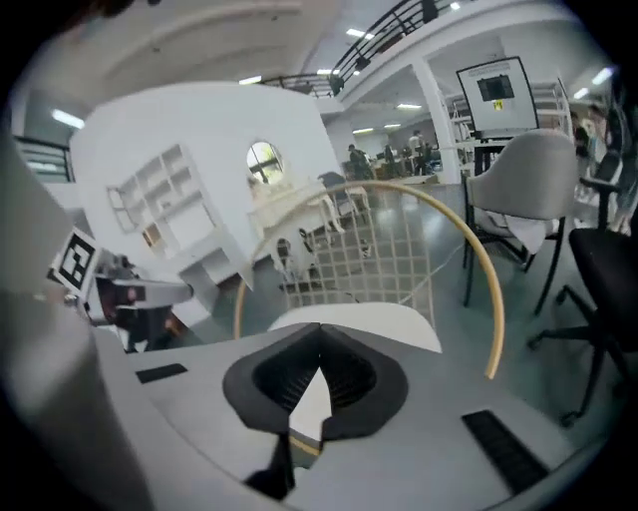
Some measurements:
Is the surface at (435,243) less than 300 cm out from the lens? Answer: Yes
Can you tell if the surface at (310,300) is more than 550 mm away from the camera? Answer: Yes
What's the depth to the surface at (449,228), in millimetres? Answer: 1198 mm
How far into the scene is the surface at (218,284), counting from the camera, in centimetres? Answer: 193.8 cm
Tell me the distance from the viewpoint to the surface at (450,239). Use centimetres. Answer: 107.3 cm
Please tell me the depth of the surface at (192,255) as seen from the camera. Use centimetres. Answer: 121.3 cm
